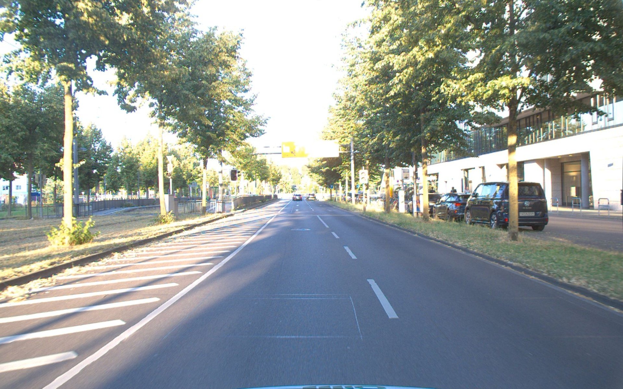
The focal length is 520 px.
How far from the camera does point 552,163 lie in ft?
139

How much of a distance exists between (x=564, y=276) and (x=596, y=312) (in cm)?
221

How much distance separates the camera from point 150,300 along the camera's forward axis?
740 centimetres

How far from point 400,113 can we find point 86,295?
21216 millimetres

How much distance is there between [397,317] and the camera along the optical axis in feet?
20.8

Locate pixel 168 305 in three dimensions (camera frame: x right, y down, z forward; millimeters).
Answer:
(-2008, 1472, 7088)

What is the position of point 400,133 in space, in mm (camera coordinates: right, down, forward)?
(4225, -2772, 26373)

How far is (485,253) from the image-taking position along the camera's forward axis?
40.6 ft

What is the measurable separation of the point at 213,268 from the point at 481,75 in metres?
8.01

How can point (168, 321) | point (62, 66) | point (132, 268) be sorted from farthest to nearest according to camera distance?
1. point (62, 66)
2. point (132, 268)
3. point (168, 321)

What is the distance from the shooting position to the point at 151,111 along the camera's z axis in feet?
82.7

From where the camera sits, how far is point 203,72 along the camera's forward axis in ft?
72.7

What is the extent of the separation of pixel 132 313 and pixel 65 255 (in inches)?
227

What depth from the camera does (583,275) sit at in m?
8.43

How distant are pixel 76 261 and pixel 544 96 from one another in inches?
448

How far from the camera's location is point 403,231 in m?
20.4

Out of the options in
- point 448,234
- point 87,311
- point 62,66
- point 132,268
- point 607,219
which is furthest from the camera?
point 607,219

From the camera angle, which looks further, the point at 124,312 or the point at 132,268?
the point at 132,268

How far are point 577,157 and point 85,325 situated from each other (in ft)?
133

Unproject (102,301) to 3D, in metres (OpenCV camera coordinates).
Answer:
(-3.06, 1.50, 7.47)

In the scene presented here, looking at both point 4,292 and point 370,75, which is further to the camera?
point 370,75

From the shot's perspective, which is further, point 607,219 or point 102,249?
point 607,219

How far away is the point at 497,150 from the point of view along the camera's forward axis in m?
49.7
